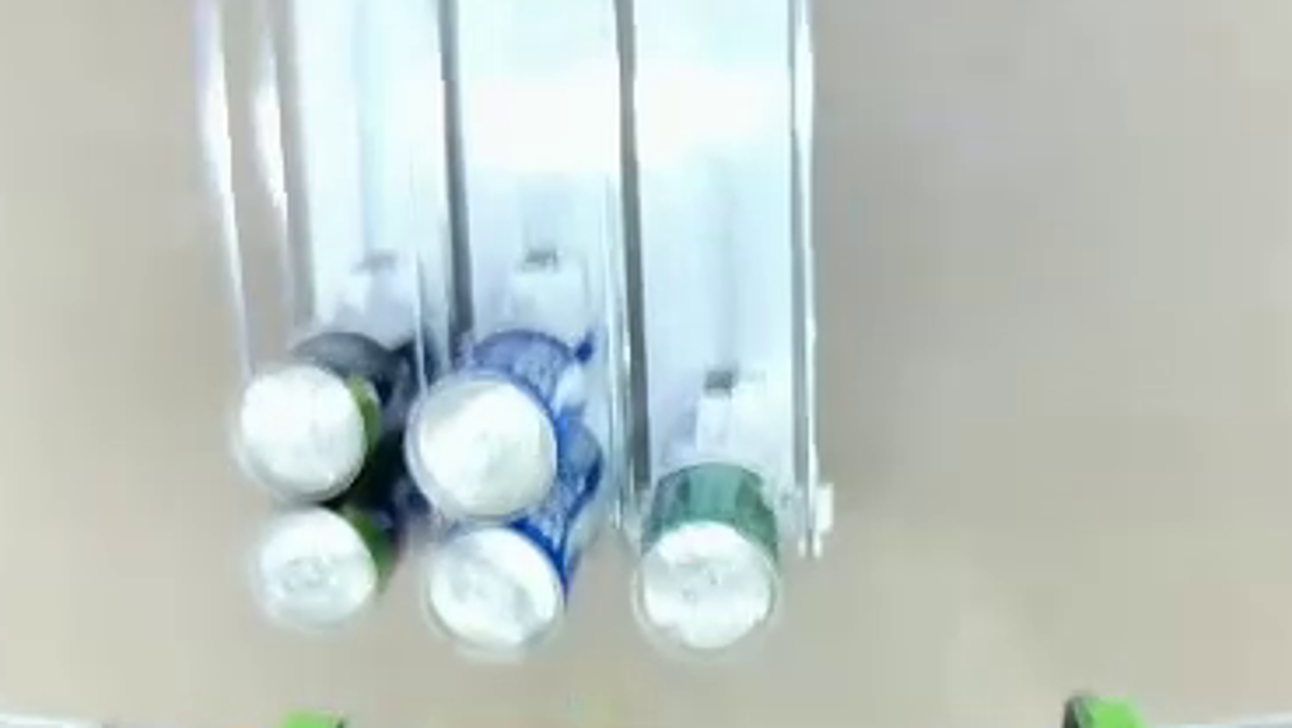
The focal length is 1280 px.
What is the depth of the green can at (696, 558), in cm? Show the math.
Real size ≈ 4.6 cm
Edges: (642, 558), (779, 558)
Apparent size = 779 - 642 = 137 px
Depth = focal length * real size / apparent size = 1280 * 4.6 / 137 = 43.0 cm
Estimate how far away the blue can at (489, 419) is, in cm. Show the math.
Real size ≈ 4.9 cm
Edges: (425, 396), (560, 445)
Apparent size = sqrt((560 - 425)^2 + (445 - 396)^2) = 144 px
Depth = focal length * real size / apparent size = 1280 * 4.9 / 144 = 43.6 cm
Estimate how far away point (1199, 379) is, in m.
0.554
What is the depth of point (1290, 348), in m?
0.550
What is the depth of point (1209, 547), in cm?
57.3
